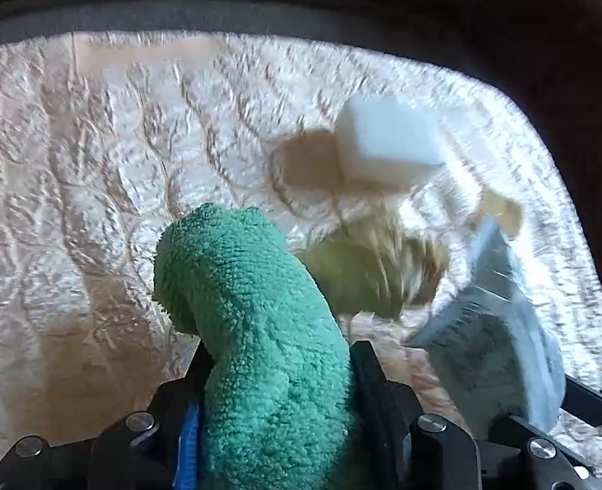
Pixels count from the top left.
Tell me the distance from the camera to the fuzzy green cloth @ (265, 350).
9.0 centimetres
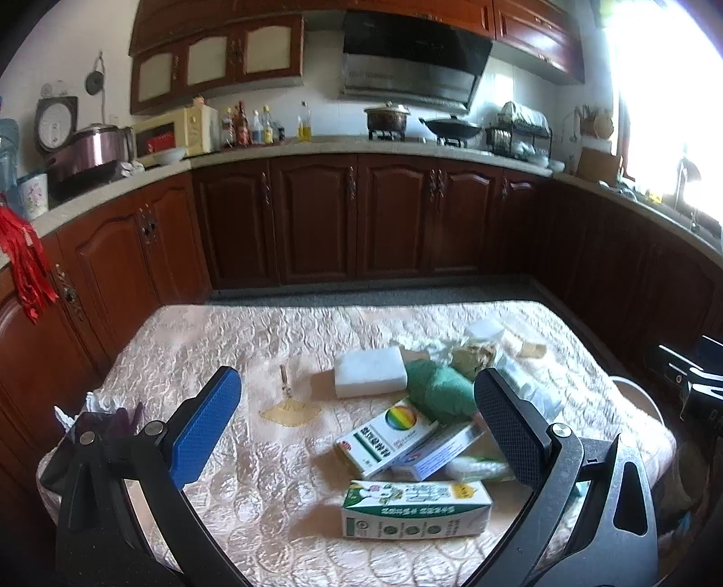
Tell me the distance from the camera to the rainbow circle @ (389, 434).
25.8 centimetres
